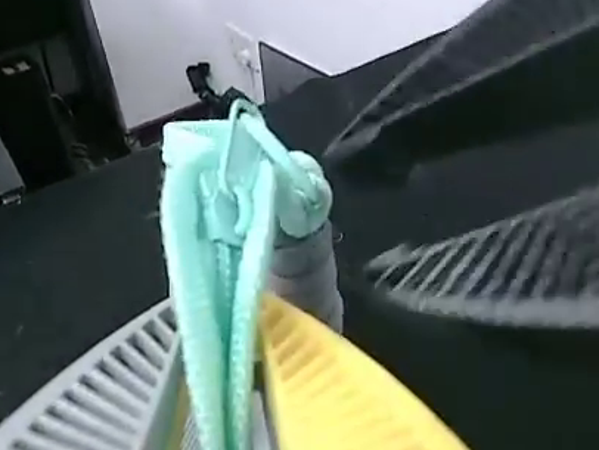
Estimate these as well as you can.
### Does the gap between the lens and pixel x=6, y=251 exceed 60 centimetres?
nope

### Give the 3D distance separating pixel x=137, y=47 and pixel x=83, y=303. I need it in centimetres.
About 168.4 centimetres, straight-line.

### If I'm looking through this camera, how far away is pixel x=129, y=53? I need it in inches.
76.7 inches or so.

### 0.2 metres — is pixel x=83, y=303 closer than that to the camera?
nope

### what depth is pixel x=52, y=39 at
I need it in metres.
1.680 metres or so.

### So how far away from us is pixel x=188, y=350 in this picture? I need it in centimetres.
It's 11.4 centimetres away.

